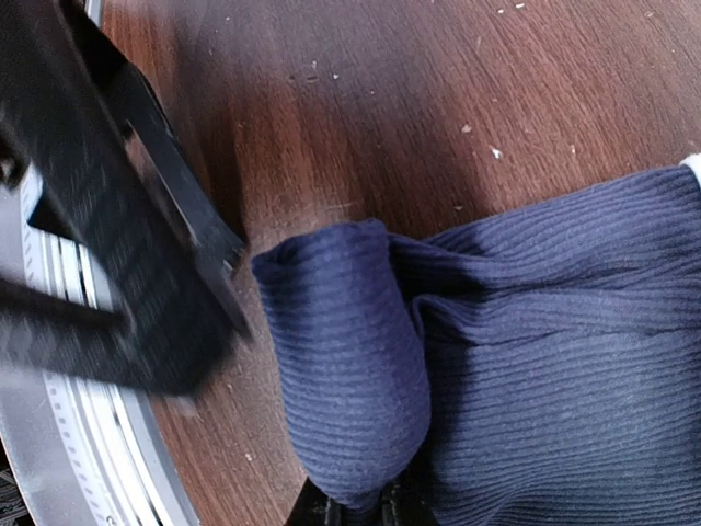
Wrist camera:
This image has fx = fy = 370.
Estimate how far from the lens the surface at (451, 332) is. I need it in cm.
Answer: Around 8.5 cm
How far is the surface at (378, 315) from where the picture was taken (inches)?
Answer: Around 2.7 in
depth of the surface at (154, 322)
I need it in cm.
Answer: Around 4.4 cm
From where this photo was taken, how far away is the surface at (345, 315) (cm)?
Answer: Around 6.7 cm
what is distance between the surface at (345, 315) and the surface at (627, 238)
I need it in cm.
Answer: Around 6.4 cm
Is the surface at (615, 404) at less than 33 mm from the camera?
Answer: Nope
